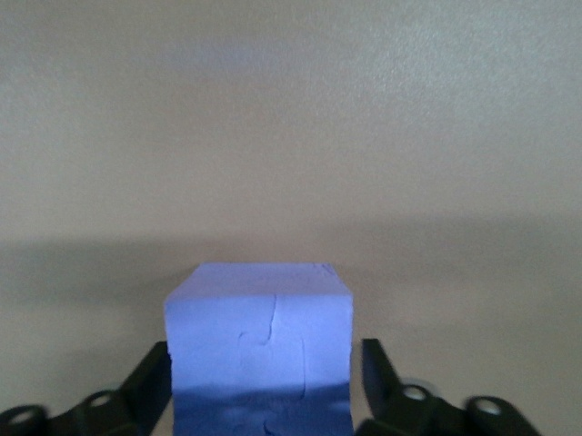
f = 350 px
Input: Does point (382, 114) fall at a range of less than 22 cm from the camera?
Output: yes
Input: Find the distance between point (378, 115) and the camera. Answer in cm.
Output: Roughly 16.4 cm.
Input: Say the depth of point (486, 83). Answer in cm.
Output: It's 16.3 cm away.
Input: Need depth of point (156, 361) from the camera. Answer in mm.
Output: Maybe 131 mm.
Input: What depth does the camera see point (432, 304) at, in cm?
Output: I'd estimate 17.9 cm.
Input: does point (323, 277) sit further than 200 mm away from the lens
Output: no
